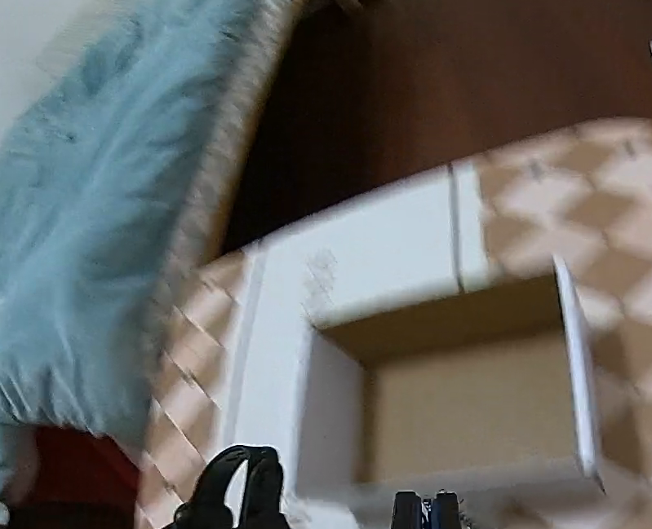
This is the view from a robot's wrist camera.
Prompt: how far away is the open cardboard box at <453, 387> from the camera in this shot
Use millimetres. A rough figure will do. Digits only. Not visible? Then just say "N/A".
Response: 329

